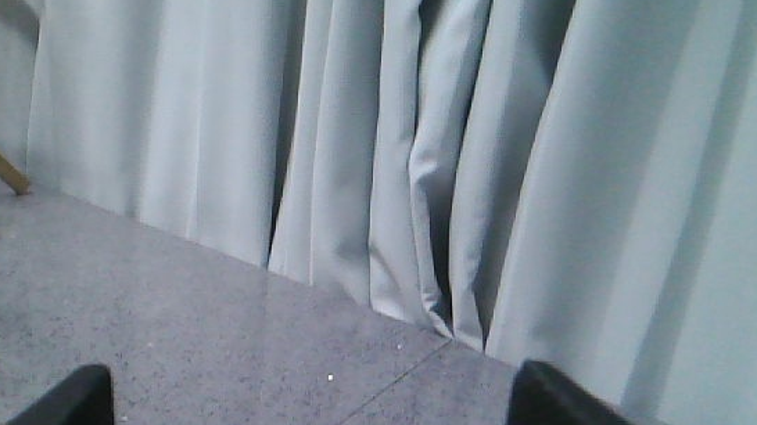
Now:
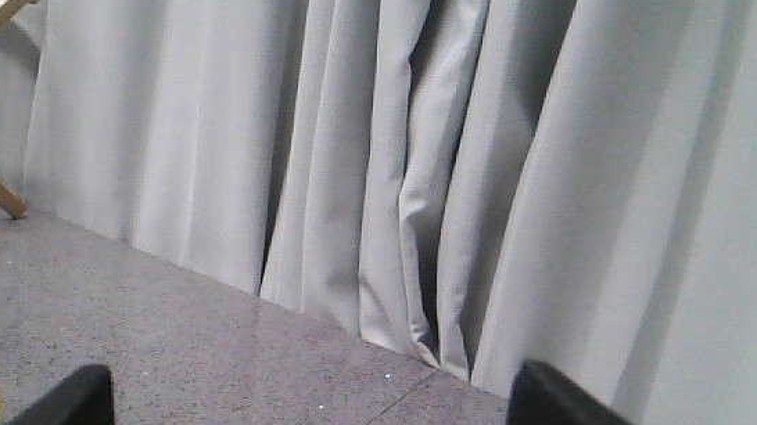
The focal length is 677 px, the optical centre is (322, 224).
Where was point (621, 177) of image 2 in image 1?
[643, 136]
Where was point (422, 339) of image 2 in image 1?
[434, 309]
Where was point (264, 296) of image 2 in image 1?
[272, 268]
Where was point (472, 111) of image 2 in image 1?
[485, 69]
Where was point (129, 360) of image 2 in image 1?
[133, 332]
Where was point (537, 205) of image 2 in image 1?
[554, 167]
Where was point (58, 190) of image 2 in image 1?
[62, 164]
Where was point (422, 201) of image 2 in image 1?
[433, 162]
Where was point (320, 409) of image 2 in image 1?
[330, 379]
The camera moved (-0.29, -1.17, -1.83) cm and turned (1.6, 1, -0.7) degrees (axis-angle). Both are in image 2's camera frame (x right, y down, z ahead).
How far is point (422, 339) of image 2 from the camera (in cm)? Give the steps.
In image 1: (434, 309)
Lens distortion: small
Without the rotation = (434, 309) rotated by (-1.6, -1, 0.7) degrees = (421, 329)
Parallax in y = 329 − 339 = -10 px
Pixels from centre = 329 − 224 = 105 px
Depth = (focal length × move down − pixels from centre × move ahead) / parallax = (677 × (-1.17) − 105 × (-1.83)) / (-10) = (-792.09 − (-192.15)) / (-10) = -599.94 / (-10) = 60.0 cm
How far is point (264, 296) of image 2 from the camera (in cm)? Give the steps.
In image 1: (272, 268)
Lens distortion: small
Without the rotation = (272, 268) rotated by (-1.6, -1, 0.7) degrees = (259, 286)
Parallax in y = 286 − 296 = -10 px
Pixels from centre = 286 − 224 = 62 px
Depth = (focal length × move down − pixels from centre × move ahead) / parallax = (677 × (-1.17) − 62 × (-1.83)) / (-10) = (-792.09 − (-113.46)) / (-10) = -678.63 / (-10) = 67.9 cm
